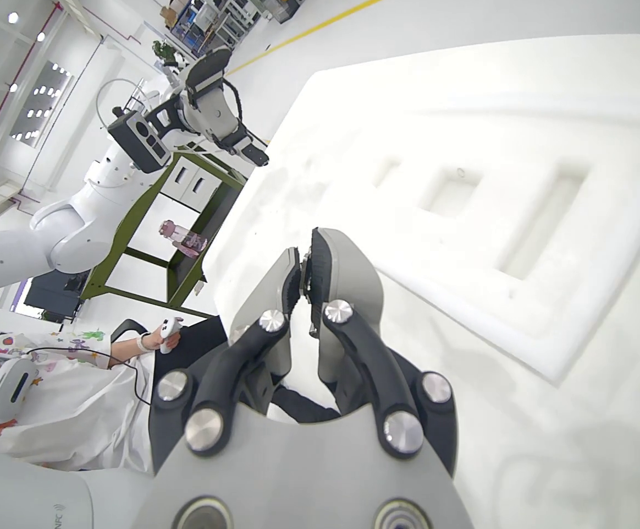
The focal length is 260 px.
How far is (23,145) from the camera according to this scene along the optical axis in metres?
4.333

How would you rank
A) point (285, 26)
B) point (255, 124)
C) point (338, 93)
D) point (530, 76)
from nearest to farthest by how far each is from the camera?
point (530, 76)
point (338, 93)
point (255, 124)
point (285, 26)

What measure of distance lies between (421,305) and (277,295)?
0.715ft

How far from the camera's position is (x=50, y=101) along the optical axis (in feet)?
14.248

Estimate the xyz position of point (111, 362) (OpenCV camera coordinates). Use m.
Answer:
(-0.645, 0.303, 0.793)

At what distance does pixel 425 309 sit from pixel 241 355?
0.783 ft

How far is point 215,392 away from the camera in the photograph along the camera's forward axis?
2.59 inches

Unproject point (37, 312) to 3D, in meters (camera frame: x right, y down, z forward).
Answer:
(-5.270, 0.919, 4.562)

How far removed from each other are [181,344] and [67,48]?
699.2 cm

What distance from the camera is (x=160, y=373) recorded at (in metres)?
0.797

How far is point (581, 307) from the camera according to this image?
162 millimetres

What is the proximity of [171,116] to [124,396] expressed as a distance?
2.503 ft

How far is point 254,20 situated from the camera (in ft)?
14.289

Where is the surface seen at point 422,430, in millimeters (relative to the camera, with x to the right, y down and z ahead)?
(22, 36, 59)

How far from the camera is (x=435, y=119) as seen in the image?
29.4 cm

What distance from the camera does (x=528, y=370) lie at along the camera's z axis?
0.669ft

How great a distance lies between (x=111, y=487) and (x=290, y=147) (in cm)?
64.9

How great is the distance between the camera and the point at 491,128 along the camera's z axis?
24.4 centimetres

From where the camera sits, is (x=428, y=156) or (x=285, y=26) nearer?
(x=428, y=156)

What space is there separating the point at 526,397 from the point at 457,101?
0.295 metres

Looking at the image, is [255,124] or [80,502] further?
[255,124]

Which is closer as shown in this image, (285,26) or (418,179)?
(418,179)

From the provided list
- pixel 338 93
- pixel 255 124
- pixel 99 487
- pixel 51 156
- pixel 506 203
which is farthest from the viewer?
pixel 51 156
